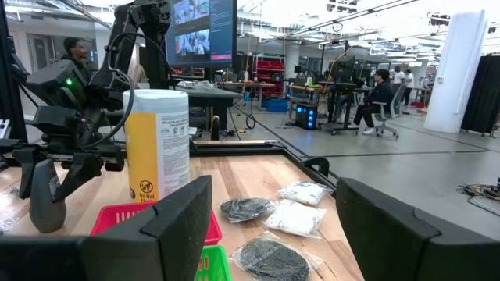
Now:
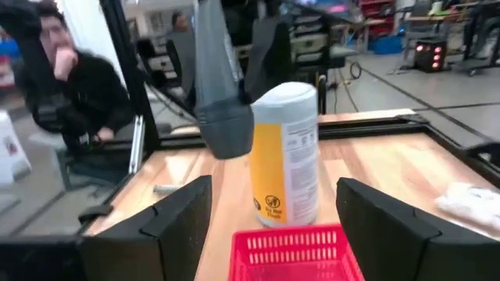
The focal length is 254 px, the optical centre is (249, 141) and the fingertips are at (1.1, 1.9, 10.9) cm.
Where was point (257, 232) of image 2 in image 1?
[126, 207]
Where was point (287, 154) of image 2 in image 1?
[161, 140]
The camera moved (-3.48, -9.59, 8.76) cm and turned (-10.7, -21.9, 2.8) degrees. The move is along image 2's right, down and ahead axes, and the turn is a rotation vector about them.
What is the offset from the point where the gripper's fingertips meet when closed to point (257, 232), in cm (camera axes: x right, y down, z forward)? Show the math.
Same point in image 1: (126, 207)
Lens distortion: small
With the camera's turn undone = (126, 207) rotated by (10.7, 21.9, -2.8) degrees = (235, 157)
Disparity in y = 157 - 232 = -75 px
Pixels from centre = 157 - 141 = 16 px
Depth = (focal length * move down - pixels from centre * move ahead) / disparity = (254 * (-9.59) - 16 * 8.76) / (-75) = (-2435.86 - 140.16) / (-75) = -2576.02 / (-75) = 34.3 cm
Right of the camera = (x - centre x) * depth / focal length = (257 - 249) * 34.3 / 254 = 1.1 cm
Down from the camera = (y - centre y) * depth / focal length = (232 - 141) * 34.3 / 254 = 12.3 cm
Offset = (right, down, depth) - fingertips = (1.1, 12.3, 34.3) - (1.1, 1.9, 10.9) = (0.0, 10.4, 23.4) cm
Is that point where the fingertips would close? no
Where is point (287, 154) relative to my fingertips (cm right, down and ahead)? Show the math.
Same point in image 1: (161, 140)
Lens distortion: small
With the camera's turn undone = (161, 140) rotated by (10.7, 21.9, -2.8) degrees = (260, 95)
Disparity in y = 95 - 154 = -59 px
Pixels from centre = 95 - 141 = -46 px
Depth = (focal length * move down - pixels from centre * move ahead) / disparity = (254 * (-9.59) - (-46) * 8.76) / (-59) = (-2435.86 - (-402.96)) / (-59) = -2032.9 / (-59) = 34.5 cm
Right of the camera = (x - centre x) * depth / focal length = (287 - 249) * 34.5 / 254 = 5.2 cm
Down from the camera = (y - centre y) * depth / focal length = (154 - 141) * 34.5 / 254 = 1.8 cm
Offset = (right, down, depth) - fingertips = (5.2, 1.8, 34.5) - (1.1, 1.9, 10.9) = (4.1, -0.1, 23.6) cm
Is that point where the fingertips would close? no
